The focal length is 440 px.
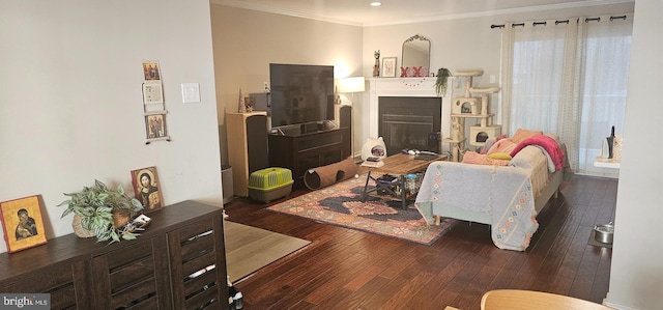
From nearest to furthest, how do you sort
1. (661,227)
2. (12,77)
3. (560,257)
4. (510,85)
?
(12,77), (661,227), (560,257), (510,85)

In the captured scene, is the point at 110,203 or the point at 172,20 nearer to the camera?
the point at 110,203

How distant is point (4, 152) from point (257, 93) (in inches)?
159

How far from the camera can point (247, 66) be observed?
5.65 m

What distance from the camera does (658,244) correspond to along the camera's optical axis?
7.83 feet

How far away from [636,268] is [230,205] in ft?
12.7

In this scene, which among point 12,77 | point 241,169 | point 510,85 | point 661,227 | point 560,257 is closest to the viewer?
point 12,77

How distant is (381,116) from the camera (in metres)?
7.77

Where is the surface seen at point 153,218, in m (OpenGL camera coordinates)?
(-0.94, -0.34, -2.35)

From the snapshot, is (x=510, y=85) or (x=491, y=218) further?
(x=510, y=85)

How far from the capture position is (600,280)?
3064 mm

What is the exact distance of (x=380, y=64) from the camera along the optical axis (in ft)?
25.4

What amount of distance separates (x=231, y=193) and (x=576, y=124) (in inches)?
185

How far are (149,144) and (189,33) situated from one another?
0.69 meters

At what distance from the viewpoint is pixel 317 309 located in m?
2.74

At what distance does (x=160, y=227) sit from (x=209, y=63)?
1070 mm

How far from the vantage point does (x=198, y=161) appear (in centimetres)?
273

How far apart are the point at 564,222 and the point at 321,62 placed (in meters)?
4.17

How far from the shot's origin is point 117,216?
210 centimetres

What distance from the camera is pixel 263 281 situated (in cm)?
313

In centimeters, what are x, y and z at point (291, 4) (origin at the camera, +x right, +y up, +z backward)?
(-52, 195, -574)

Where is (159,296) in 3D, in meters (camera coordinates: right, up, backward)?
(-0.85, -0.70, -2.19)

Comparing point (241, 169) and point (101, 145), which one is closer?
point (101, 145)
